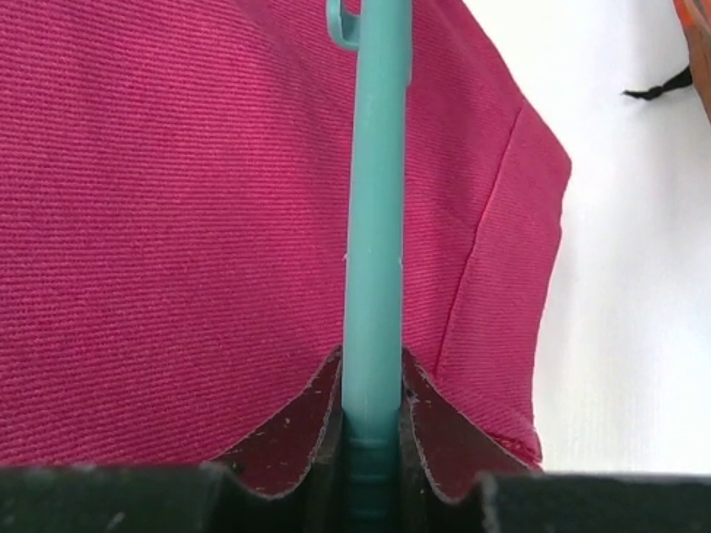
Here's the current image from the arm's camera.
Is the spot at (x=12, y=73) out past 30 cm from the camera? No
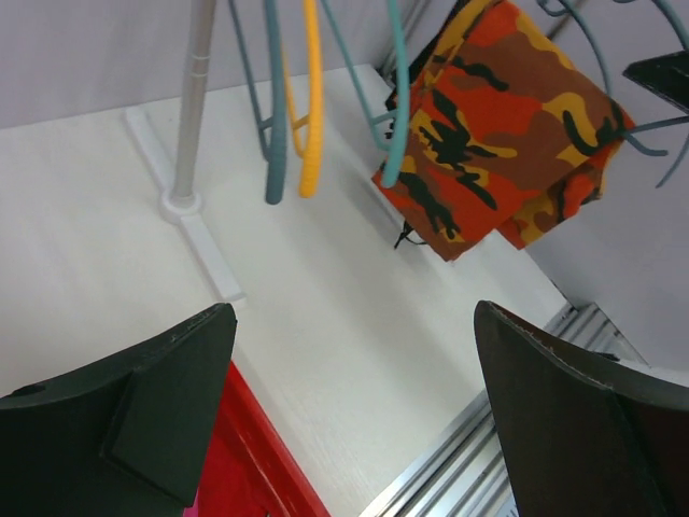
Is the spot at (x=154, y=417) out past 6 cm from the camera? Yes
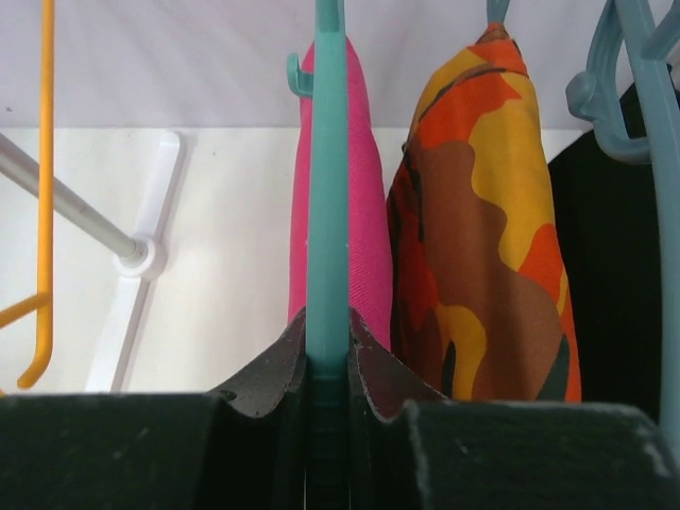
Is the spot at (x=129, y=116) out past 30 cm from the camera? Yes
